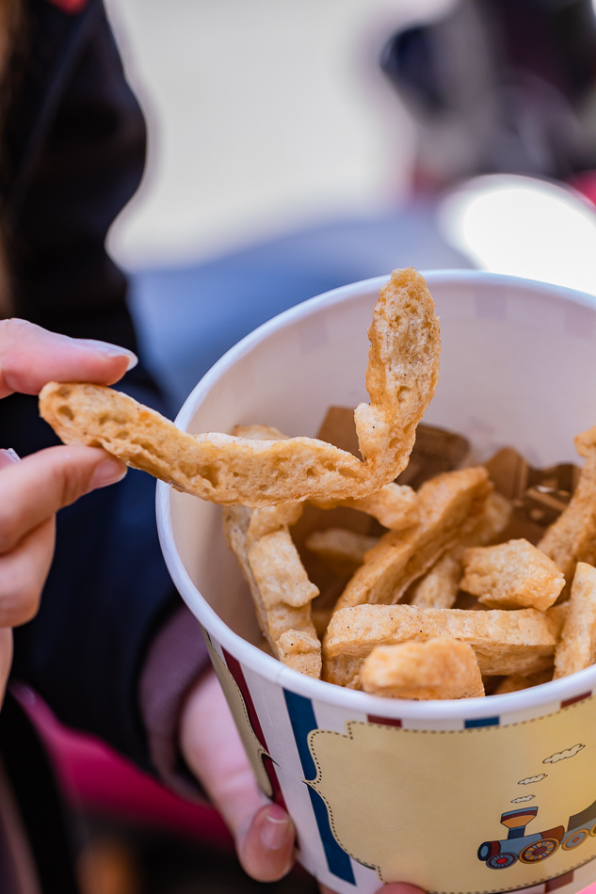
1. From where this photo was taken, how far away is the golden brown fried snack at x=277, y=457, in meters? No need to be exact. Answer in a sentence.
The golden brown fried snack at x=277, y=457 lies at roughly 0.27 m from the camera.
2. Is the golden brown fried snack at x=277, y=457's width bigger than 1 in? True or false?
False.
